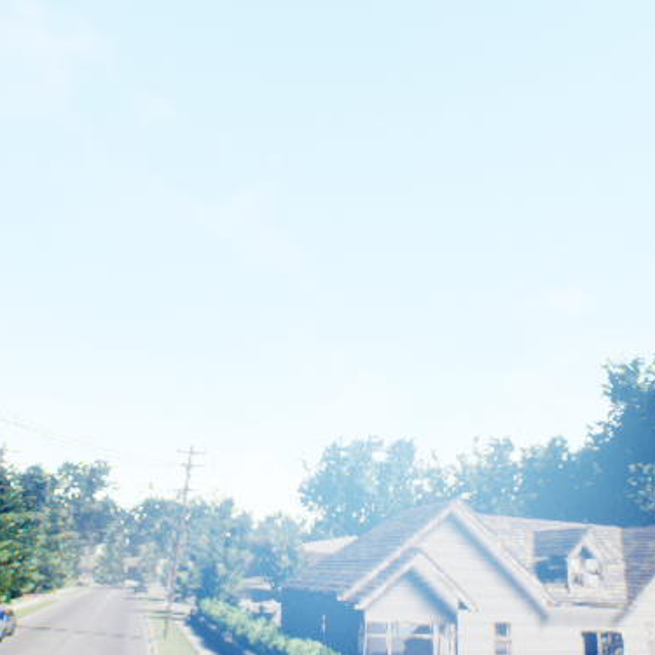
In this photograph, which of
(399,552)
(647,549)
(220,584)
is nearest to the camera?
(399,552)

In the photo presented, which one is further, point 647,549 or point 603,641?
point 647,549

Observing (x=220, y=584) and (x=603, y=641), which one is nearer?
(x=603, y=641)

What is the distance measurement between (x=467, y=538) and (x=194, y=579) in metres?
57.8

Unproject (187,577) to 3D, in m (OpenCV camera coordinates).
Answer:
(-18.14, 33.40, 70.96)

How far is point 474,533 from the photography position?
24116 millimetres

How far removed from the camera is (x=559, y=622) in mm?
23599

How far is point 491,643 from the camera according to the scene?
2229 cm

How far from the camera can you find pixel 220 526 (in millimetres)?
75242

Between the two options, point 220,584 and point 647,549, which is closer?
point 647,549

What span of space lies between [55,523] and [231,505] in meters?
25.1

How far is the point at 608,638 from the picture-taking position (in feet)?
77.3

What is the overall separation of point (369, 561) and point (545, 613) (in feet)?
29.2

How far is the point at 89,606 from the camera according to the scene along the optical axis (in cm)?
5639

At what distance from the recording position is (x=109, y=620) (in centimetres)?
4259

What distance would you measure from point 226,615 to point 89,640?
25.3 ft

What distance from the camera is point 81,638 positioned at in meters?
31.7

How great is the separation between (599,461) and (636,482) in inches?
300

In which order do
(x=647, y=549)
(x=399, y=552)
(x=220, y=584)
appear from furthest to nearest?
(x=220, y=584)
(x=647, y=549)
(x=399, y=552)

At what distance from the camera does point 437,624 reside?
20.9 m

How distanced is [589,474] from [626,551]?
43.3m

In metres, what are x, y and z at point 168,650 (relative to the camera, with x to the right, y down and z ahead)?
(-8.11, 16.82, 27.32)

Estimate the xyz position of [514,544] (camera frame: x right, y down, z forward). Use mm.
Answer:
(10061, 11777, 27802)
